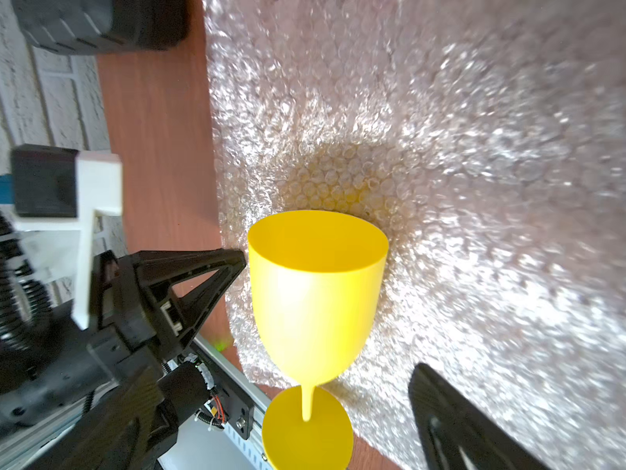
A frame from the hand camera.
| the bubble wrap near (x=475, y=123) alignment move from the gripper's centerline | 8.8 cm right; 7.5 cm up |
| the yellow goblet alignment move from the gripper's centerline | 1.0 cm right; 2.2 cm up |
| remaining stroke from the gripper tips to the yellow goblet | 4.8 cm |
| fingers to the bubble wrap forward along the gripper's axis | 7.7 cm |
